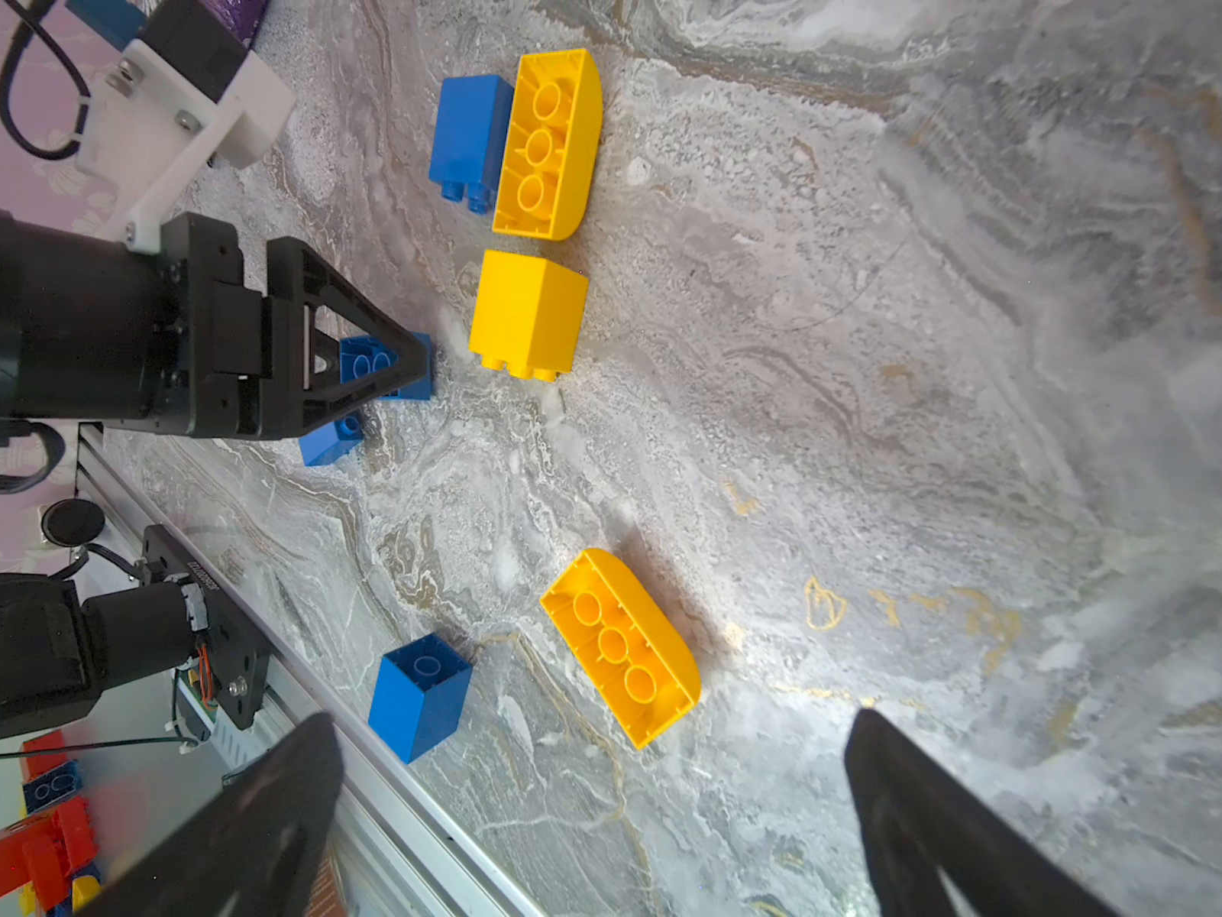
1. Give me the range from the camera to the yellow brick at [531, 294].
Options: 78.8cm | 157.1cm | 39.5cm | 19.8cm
19.8cm
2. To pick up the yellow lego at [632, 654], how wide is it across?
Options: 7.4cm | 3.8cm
3.8cm
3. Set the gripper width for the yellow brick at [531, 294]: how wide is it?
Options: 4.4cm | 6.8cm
4.4cm
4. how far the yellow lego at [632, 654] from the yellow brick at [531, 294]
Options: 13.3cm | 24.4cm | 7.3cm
13.3cm
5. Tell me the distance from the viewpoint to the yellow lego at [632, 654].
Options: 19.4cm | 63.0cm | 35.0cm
19.4cm
